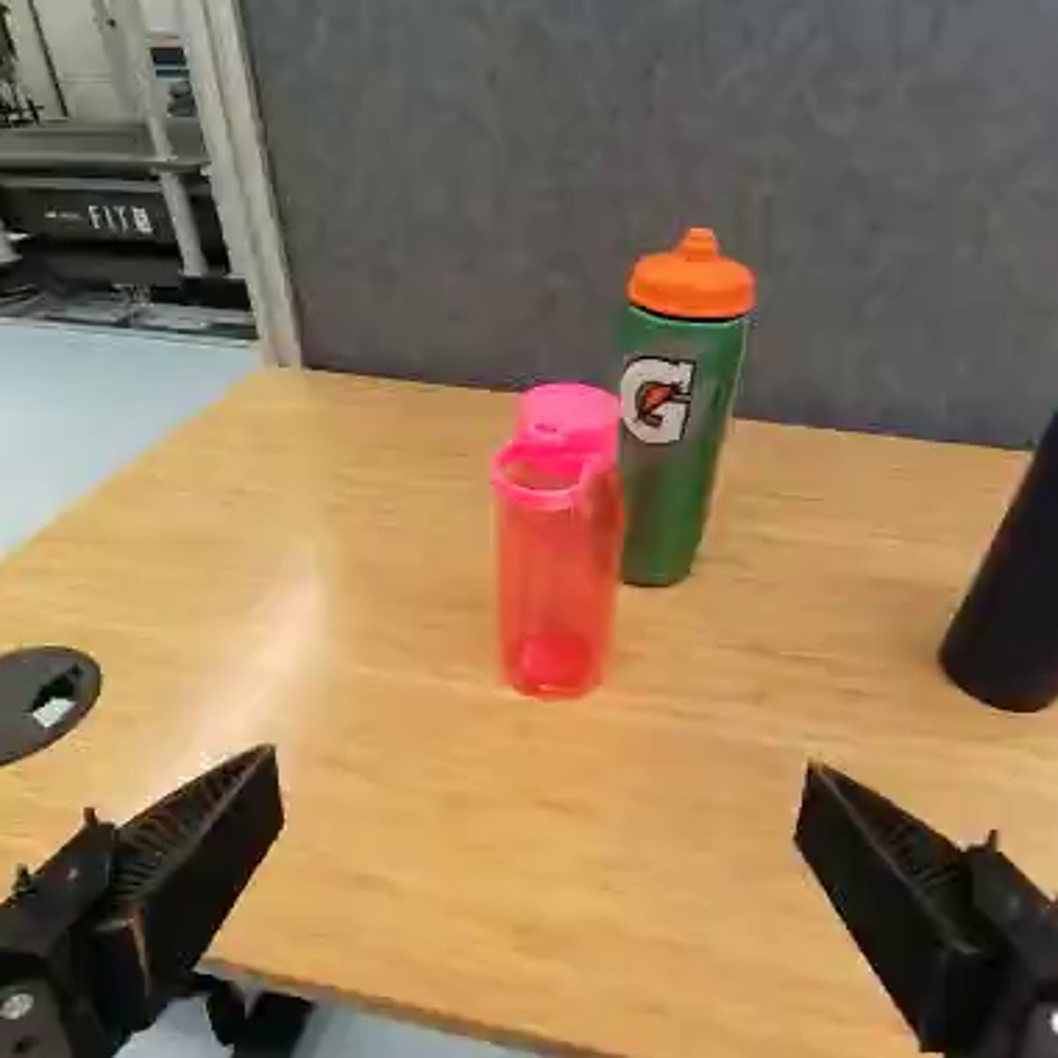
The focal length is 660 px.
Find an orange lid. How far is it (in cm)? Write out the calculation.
Location: (689, 282)
Edge pixels: (633, 274), (750, 274)
Size in pixels = 750 − 633 = 117 px
Real size ≈ 6.3 cm
Depth = focal length × real size / size in pixels = 660 × 6.3 / 117 = 35.5 cm
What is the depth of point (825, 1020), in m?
0.273
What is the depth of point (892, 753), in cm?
37.7
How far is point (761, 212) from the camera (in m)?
0.601
